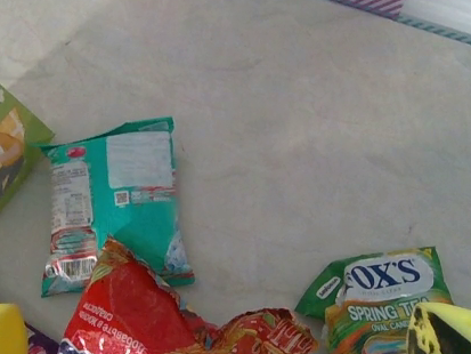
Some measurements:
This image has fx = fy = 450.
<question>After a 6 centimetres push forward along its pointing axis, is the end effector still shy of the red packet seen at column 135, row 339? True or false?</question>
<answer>True.</answer>
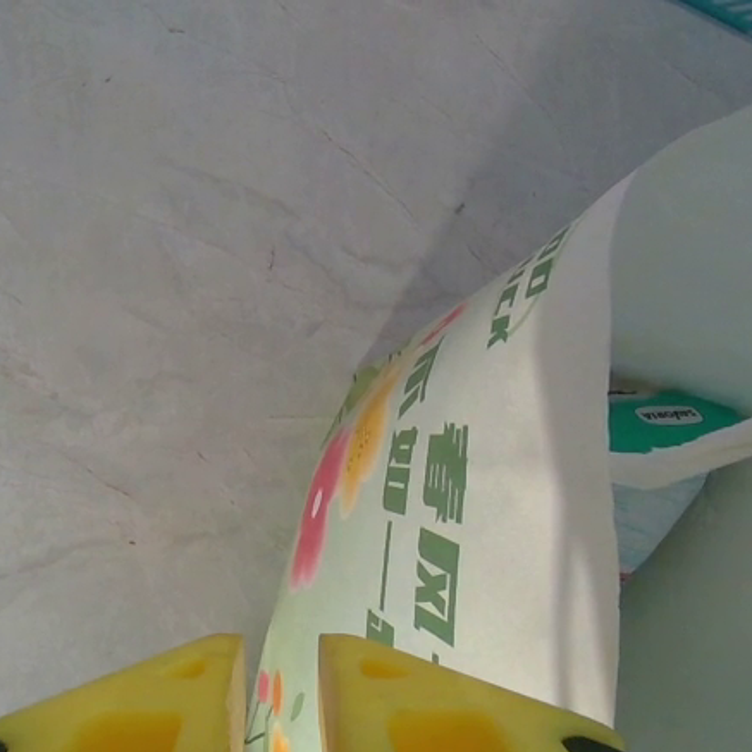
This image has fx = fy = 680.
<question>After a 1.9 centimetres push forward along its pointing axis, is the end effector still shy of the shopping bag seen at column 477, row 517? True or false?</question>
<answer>True.</answer>
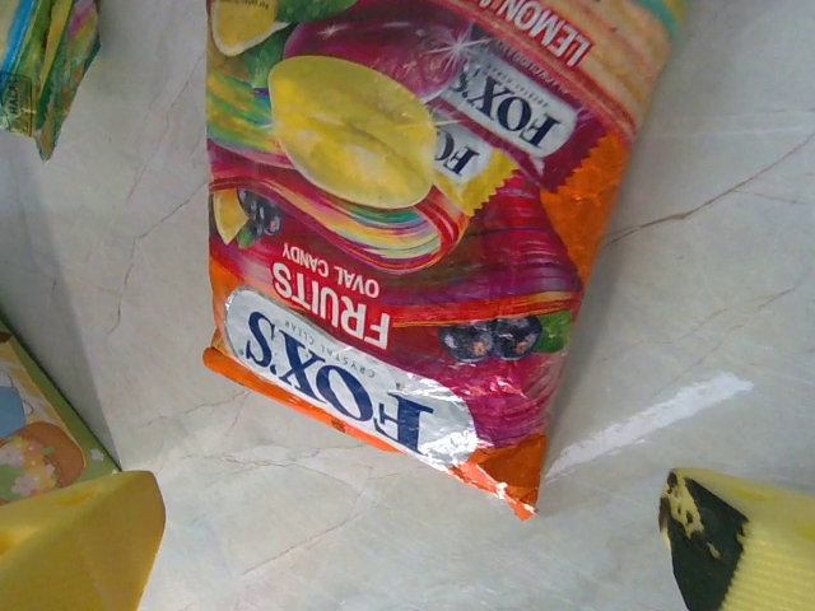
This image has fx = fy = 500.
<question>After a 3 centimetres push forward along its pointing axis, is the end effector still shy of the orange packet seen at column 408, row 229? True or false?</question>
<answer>True.</answer>
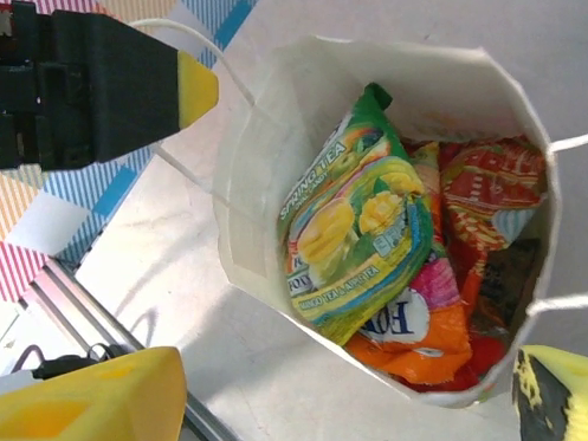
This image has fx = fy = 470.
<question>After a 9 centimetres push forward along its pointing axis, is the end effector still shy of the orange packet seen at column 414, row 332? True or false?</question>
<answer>True.</answer>
